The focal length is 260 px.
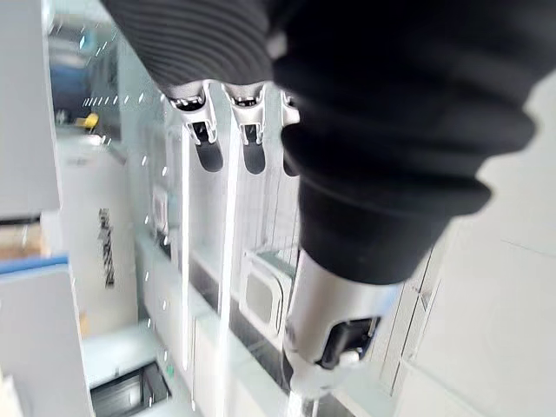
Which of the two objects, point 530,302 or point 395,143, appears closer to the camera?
point 395,143

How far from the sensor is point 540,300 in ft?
3.832

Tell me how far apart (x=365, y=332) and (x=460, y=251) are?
158.3 centimetres

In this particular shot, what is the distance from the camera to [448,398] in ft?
4.772

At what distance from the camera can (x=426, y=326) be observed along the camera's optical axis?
150.1 centimetres

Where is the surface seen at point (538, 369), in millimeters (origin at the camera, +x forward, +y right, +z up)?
(1193, 1157, -702)

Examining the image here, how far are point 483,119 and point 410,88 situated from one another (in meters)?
0.013

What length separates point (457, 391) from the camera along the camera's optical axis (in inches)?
56.01

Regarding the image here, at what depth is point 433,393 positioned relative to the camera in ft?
4.913

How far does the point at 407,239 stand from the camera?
0.174 ft

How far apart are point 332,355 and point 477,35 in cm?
6.6

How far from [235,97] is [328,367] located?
4.42 inches

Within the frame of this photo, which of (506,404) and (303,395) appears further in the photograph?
(506,404)

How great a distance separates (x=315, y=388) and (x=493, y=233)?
5.107 feet

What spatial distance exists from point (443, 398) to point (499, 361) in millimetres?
392

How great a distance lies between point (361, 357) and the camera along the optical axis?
6.5 cm

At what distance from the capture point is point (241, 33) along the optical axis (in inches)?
1.97

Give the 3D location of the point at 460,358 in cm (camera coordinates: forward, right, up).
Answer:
(139.5, 92.4, -74.9)

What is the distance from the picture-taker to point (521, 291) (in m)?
1.211

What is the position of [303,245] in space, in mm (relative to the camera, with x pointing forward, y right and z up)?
(64, 4, -7)

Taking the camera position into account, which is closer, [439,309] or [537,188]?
[537,188]

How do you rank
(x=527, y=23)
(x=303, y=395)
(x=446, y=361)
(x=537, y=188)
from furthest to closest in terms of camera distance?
(x=446, y=361), (x=537, y=188), (x=303, y=395), (x=527, y=23)

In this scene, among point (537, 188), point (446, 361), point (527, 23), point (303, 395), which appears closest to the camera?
point (527, 23)
